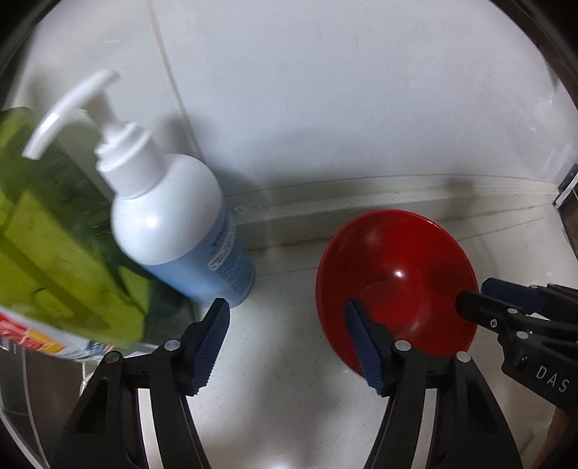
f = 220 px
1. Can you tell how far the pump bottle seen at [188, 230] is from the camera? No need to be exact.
8 cm
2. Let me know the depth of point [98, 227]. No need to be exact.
8 cm
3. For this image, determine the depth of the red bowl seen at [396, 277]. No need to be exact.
16 cm
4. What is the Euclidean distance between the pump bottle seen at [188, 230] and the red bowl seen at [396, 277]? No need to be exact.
16 cm
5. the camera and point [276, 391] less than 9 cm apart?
no
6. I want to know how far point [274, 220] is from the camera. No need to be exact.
18 cm
